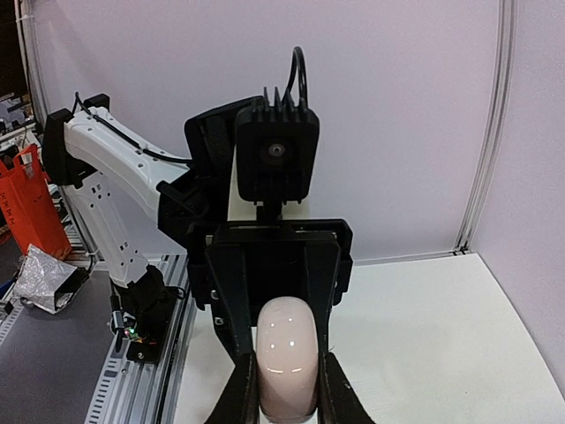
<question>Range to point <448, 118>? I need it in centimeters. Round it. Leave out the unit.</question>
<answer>57</answer>
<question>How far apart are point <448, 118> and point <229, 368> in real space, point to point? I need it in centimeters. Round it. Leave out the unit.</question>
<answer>67</answer>
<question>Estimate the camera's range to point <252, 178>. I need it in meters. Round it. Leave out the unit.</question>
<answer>0.15</answer>
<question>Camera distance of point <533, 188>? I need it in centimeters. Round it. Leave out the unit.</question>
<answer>46</answer>
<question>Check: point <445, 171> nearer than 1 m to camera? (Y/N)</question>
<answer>Y</answer>
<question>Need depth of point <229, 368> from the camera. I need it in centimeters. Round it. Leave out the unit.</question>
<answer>47</answer>
